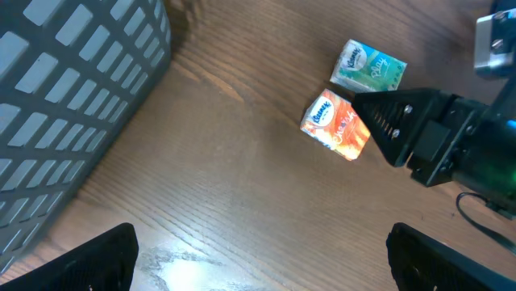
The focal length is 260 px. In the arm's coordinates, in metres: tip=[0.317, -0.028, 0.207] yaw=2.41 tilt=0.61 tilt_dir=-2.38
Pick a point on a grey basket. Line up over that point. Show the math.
Grey basket: at (85, 48)
Where the gripper would land: (248, 203)
Gap right in the image ~ -0.115 m
Gap up in the image ~ 0.110 m
Image right, in the arm's axes = (cos(yaw), sin(yaw)) = (cos(2.41), sin(2.41)) = (-0.744, 0.668)
Image up, in the arm's axes = (-sin(yaw), cos(yaw)) = (-0.668, -0.744)
Move = gap right * image right + gap up * image up = -0.115 * (-0.744, 0.668) + 0.110 * (-0.668, -0.744) = (0.012, -0.159) m
New position = tip + move = (0.317, -0.028) + (0.012, -0.159) = (0.329, -0.187) m
Length of the move = sqrt(0.012**2 + (-0.159)**2) = 0.159 m
Lined up already (within 0.02 m)? 0.159 >= 0.02, so no
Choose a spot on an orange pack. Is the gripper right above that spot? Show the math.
Orange pack: at (332, 124)
Where the gripper would land: (248, 203)
Gap right in the image ~ 0.094 m
Gap up in the image ~ 0.090 m
Image right, in the arm's axes = (cos(yaw), sin(yaw)) = (cos(2.41), sin(2.41)) = (-0.744, 0.668)
Image up, in the arm's axes = (-sin(yaw), cos(yaw)) = (-0.668, -0.744)
Move = gap right * image right + gap up * image up = 0.094 * (-0.744, 0.668) + 0.090 * (-0.668, -0.744) = (-0.130, -0.004) m
New position = tip + move = (0.317, -0.028) + (-0.130, -0.004) = (0.187, -0.032) m
Length of the move = sqrt((-0.130)**2 + (-0.004)**2) = 0.130 m
Lined up (within 0.02 m)? 0.130 >= 0.02, so no
